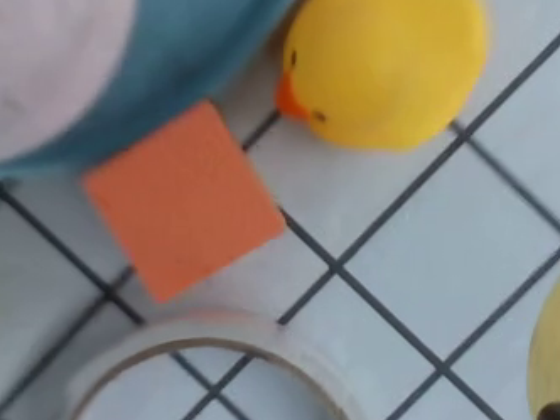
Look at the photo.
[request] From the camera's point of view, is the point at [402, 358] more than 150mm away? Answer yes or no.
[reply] yes
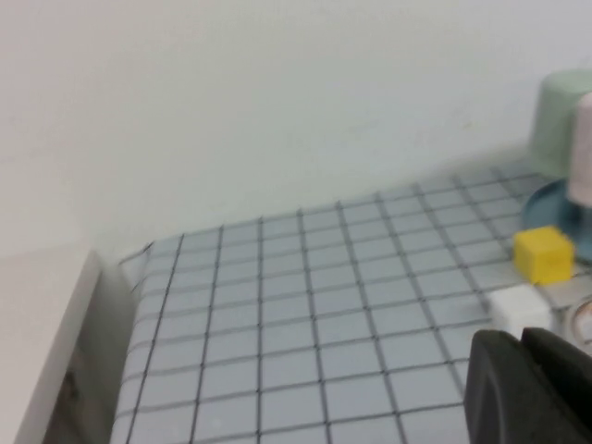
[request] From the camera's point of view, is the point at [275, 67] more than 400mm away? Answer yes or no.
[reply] yes
